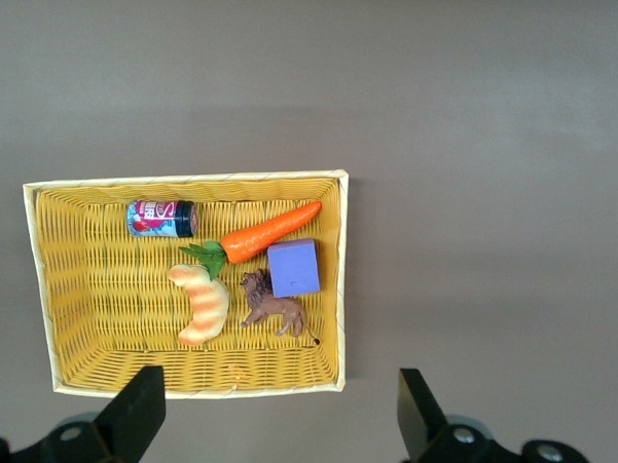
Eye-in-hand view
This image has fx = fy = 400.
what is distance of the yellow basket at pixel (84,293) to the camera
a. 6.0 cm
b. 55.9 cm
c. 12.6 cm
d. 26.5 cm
b.
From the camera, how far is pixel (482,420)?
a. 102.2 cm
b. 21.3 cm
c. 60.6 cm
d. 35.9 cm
c.
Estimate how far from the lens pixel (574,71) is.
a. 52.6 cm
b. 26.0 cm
a.
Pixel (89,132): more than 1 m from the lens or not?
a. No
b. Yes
a.
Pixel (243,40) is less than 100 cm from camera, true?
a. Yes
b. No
a.
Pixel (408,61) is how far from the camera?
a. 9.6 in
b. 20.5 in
b.
